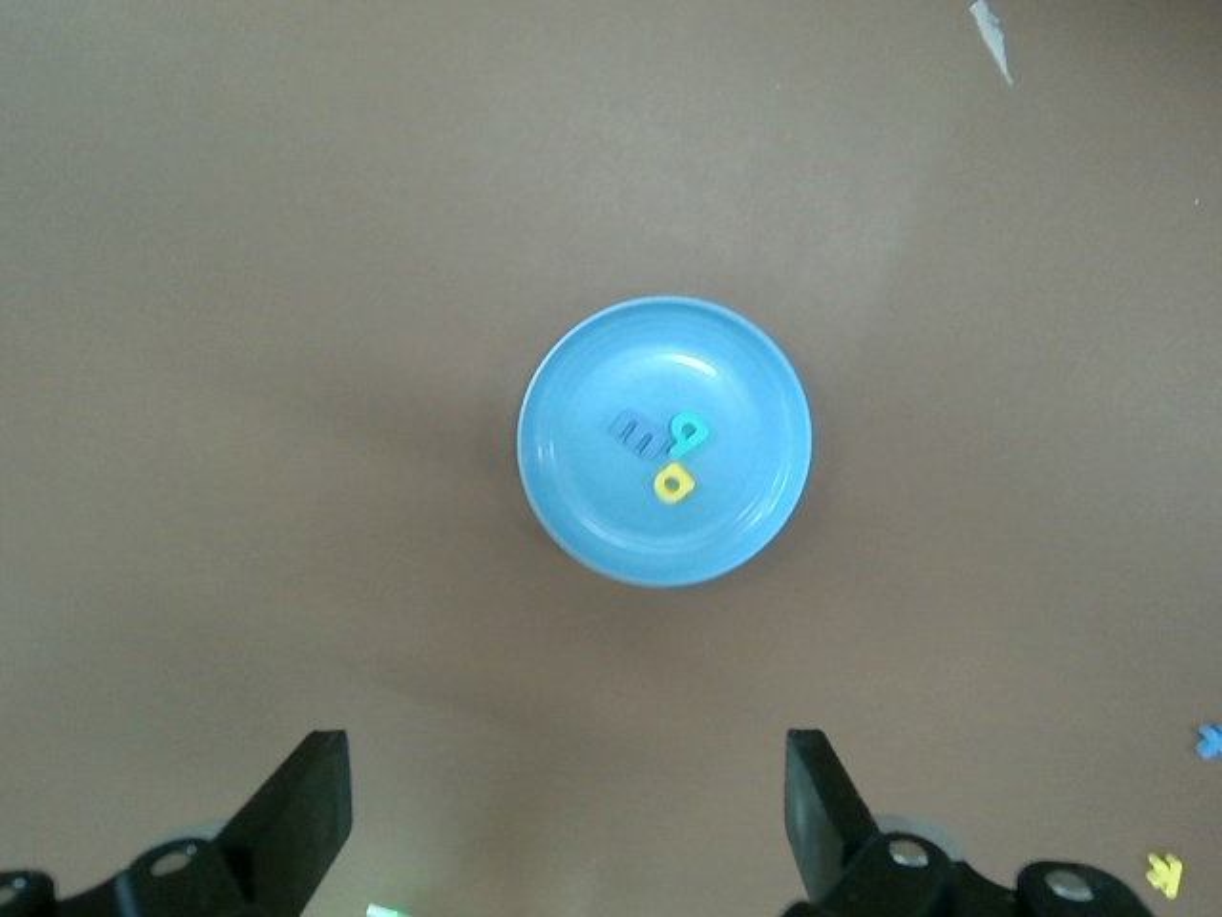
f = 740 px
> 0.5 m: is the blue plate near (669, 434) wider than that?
No.
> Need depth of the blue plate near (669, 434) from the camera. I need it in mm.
514
